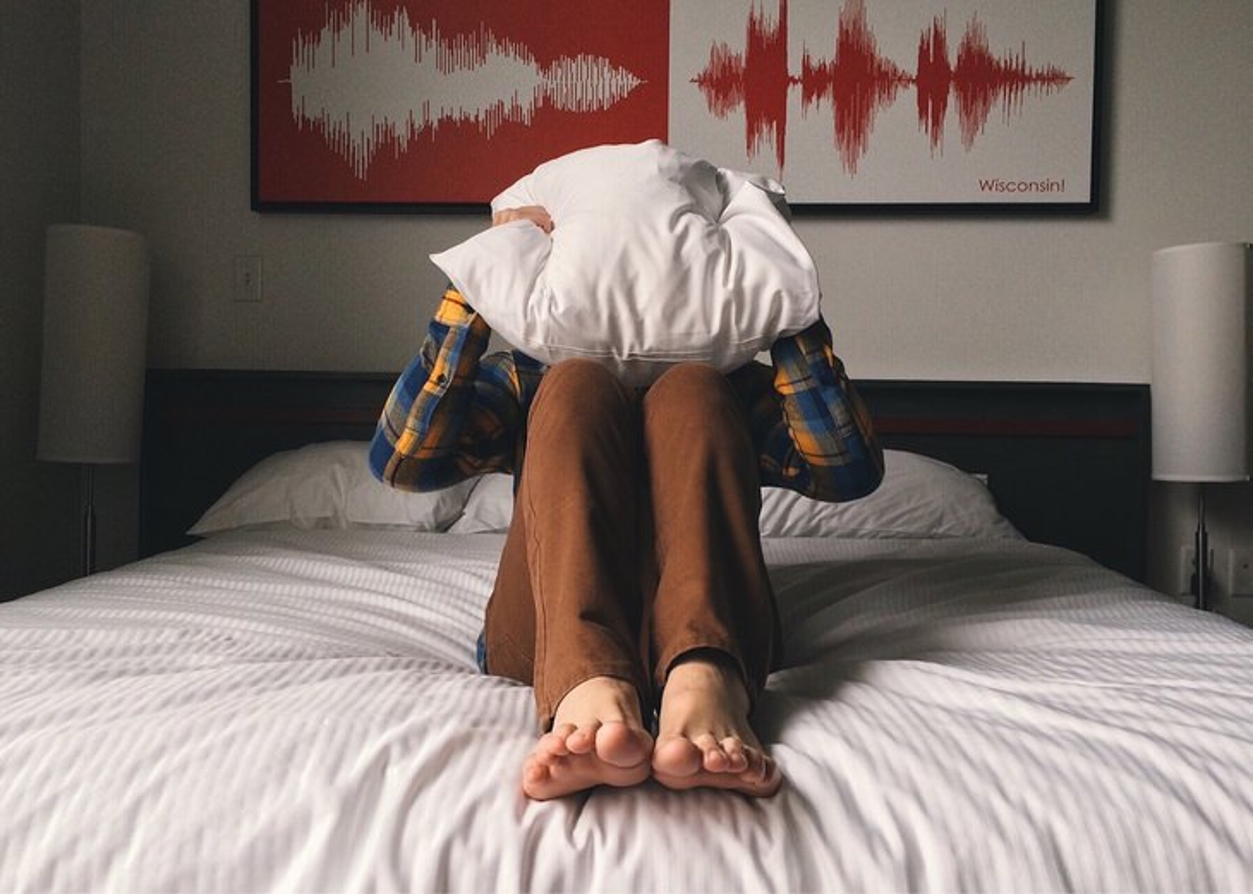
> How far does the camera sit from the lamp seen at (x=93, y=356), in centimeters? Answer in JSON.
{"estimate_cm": 324.5}
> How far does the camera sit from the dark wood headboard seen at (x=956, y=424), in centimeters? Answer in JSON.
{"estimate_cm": 339.8}
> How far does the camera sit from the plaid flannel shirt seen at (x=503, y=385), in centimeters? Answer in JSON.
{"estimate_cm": 224.3}
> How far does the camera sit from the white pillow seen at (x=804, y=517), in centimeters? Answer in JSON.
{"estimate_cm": 305.4}
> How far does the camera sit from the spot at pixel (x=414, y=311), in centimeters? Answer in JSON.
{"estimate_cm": 354.9}
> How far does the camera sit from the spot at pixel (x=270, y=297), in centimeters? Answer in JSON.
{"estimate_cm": 356.4}
